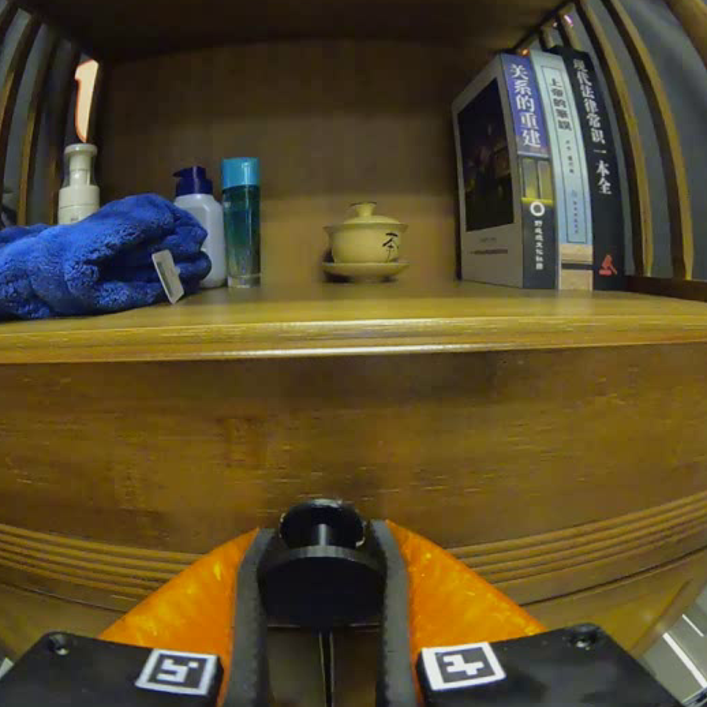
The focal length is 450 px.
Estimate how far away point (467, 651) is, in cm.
6.8
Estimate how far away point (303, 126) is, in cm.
46.6
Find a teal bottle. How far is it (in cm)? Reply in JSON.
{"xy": [242, 220], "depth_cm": 41.5}
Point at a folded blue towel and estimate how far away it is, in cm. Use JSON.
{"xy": [59, 261], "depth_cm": 18.4}
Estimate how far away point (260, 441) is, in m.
0.153
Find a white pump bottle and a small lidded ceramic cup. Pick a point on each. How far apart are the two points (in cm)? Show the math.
White pump bottle: pixel (78, 183), depth ≈ 38.1 cm
Small lidded ceramic cup: pixel (366, 242), depth ≈ 41.6 cm
Gap across the image ≈ 30.6 cm
Depth gap = 41.6 - 38.1 = 3.5 cm
Distance = √(gap across the image² + depth gap²) = √(30.6² + 3.5²) = 30.8 cm
